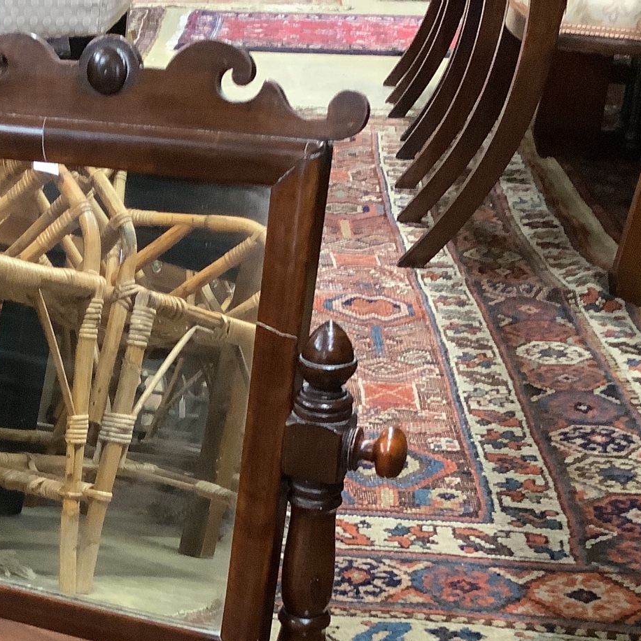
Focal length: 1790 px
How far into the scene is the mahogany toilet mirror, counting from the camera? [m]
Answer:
1.25 meters.
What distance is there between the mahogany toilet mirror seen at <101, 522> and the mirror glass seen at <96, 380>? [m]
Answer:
0.10 meters.
